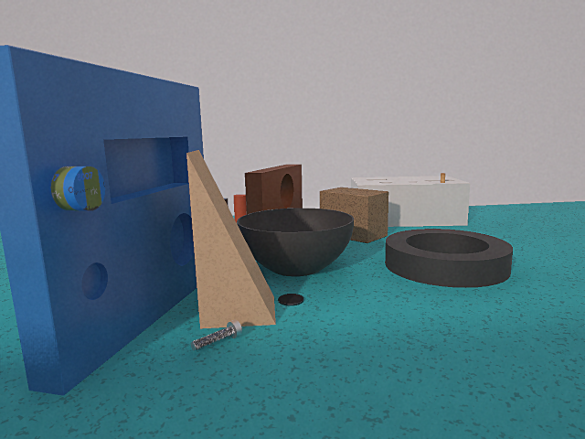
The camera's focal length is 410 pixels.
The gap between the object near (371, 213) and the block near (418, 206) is 19 millimeters.
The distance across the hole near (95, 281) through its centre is 21 millimeters.
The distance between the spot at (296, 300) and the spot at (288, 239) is 52 millimeters.
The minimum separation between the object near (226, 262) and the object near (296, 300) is 3 millimeters.
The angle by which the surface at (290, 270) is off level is 42°.
